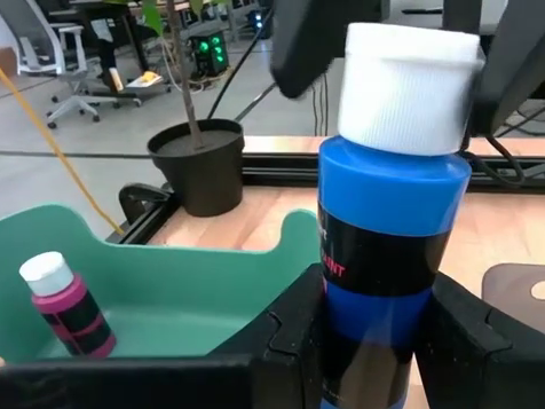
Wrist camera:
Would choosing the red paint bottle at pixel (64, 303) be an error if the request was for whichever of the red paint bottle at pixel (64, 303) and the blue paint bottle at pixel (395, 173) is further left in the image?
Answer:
No
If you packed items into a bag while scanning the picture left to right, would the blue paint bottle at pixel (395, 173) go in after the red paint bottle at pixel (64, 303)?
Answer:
Yes
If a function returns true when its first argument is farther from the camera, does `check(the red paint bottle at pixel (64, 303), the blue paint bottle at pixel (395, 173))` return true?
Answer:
Yes
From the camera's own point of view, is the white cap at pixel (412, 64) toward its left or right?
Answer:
Right
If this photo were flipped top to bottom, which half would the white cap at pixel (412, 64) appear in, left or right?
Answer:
Right
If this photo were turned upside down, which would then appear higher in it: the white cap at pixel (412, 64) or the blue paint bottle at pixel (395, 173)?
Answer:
The blue paint bottle
